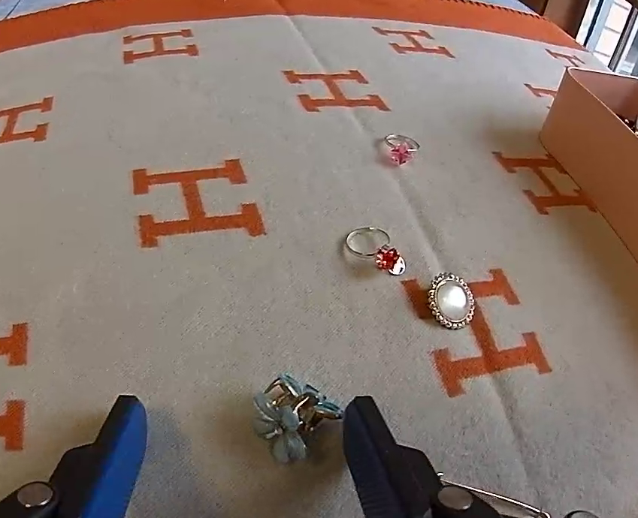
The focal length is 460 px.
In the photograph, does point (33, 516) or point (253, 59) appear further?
point (253, 59)

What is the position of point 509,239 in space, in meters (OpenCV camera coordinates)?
(0.081, -0.009, 0.185)

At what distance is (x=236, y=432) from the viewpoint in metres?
0.12

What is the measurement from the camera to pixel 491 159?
0.721 ft

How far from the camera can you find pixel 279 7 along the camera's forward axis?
0.31 metres

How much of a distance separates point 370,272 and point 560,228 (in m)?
0.10

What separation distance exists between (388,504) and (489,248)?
124mm

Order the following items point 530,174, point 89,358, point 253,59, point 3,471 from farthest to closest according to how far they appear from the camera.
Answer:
point 253,59 → point 530,174 → point 89,358 → point 3,471

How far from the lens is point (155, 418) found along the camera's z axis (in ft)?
0.39

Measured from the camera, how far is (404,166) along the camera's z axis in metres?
0.20

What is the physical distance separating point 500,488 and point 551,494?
0.02 m

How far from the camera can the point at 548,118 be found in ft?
0.76

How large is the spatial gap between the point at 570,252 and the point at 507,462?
0.345 ft

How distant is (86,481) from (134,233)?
10.2cm

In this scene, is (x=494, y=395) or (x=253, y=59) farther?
(x=253, y=59)

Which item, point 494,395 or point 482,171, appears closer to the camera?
point 494,395

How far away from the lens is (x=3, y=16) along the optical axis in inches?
11.73

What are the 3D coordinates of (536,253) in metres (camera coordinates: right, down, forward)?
(0.094, -0.004, 0.183)

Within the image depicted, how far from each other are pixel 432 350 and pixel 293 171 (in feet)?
0.30

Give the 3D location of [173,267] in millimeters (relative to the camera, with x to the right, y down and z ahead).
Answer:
(-49, 3, 151)

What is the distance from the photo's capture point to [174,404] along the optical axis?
122 mm

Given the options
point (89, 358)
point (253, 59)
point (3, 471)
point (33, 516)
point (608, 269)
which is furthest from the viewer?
point (253, 59)

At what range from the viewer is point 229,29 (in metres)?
0.28
